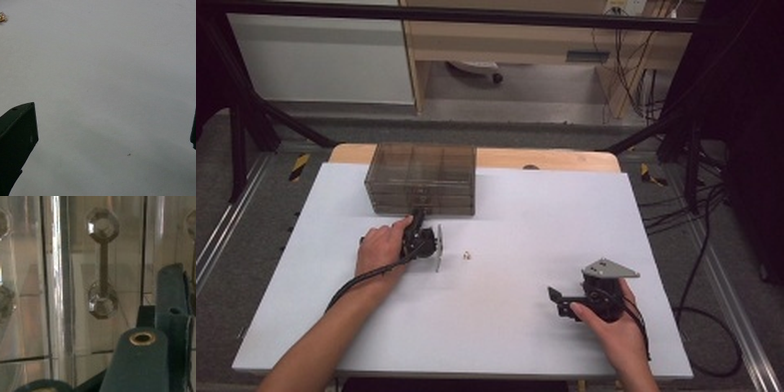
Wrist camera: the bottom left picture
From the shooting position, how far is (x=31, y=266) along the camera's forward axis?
0.091 metres

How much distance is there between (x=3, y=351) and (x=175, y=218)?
0.065 metres

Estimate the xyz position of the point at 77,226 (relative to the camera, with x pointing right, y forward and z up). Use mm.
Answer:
(-5, 88, 19)

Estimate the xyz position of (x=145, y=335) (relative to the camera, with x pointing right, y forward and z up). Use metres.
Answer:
(0.011, 0.068, -0.009)

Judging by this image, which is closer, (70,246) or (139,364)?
(139,364)

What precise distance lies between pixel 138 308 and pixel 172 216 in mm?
31

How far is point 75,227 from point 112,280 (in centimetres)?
1.9

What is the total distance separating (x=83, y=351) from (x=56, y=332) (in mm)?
10

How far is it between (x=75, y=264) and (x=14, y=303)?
20mm

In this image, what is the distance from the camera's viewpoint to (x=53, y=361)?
0.339 ft

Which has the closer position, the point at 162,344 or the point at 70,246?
the point at 162,344

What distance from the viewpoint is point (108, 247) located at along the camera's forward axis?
8.9 centimetres

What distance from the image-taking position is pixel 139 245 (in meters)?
0.091

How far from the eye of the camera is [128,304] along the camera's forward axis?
9.7cm

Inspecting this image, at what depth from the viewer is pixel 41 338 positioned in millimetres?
103

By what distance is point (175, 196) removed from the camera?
3.42 inches

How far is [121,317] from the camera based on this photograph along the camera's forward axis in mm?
99

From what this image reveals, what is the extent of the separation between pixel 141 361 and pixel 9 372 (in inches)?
2.21

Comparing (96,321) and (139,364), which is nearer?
(139,364)

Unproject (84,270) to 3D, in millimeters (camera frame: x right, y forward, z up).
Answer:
(-4, 94, 7)

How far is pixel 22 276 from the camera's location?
0.300 feet
